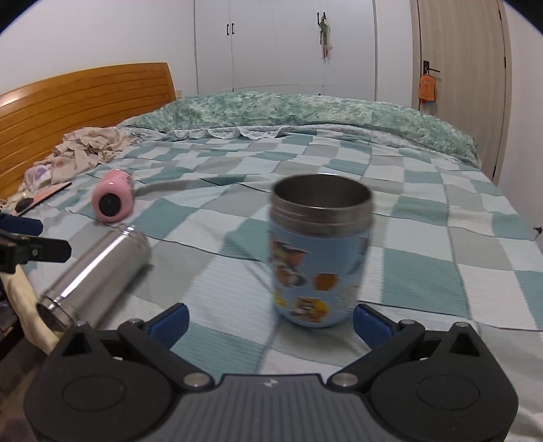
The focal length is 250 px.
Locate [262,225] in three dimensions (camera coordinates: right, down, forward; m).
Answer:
(-0.015, -0.028, 0.363)

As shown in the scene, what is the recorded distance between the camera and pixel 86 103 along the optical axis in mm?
1101

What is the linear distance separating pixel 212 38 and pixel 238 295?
2645 millimetres

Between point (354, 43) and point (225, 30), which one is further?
point (225, 30)

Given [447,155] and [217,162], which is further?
[447,155]

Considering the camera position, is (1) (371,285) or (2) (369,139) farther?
(2) (369,139)

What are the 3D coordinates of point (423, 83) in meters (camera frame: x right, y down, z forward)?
(1.149, -1.237, 1.382)

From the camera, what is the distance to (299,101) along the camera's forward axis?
37.21 inches

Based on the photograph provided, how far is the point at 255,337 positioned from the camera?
201 millimetres

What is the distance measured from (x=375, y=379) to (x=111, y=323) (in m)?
0.249

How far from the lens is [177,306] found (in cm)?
11.9

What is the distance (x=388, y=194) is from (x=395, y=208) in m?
0.060

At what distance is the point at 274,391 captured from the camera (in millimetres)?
52

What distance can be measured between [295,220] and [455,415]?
13.8 centimetres

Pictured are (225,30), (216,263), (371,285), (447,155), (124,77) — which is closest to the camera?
(371,285)

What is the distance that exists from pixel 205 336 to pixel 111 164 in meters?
0.930

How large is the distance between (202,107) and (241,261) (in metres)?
1.161

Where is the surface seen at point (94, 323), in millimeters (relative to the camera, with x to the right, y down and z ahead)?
(-173, 75, 192)

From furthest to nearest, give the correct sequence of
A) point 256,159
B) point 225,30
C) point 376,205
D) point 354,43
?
point 225,30 > point 354,43 > point 256,159 > point 376,205

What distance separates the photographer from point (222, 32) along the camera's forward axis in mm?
1735

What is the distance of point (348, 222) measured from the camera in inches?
6.06

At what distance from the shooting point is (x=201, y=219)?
0.385 metres

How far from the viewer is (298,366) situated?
0.176m
